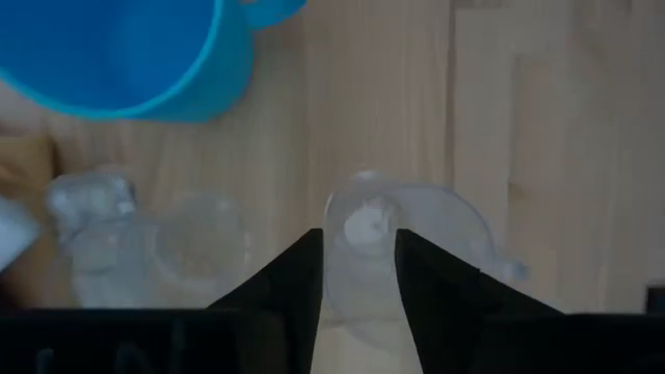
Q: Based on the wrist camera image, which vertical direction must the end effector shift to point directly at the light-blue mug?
up
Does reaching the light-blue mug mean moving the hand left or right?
left
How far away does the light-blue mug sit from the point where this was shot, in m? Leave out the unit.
0.173
